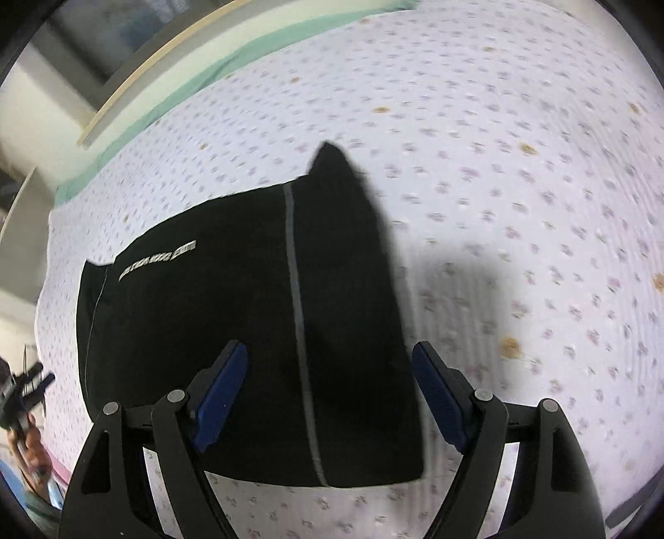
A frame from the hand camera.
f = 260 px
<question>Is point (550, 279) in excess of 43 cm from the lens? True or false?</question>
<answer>False.</answer>
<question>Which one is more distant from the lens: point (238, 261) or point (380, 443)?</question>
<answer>Point (238, 261).</answer>
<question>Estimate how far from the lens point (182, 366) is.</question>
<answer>20.4 cm.</answer>
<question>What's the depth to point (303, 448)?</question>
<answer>15.1 cm.</answer>
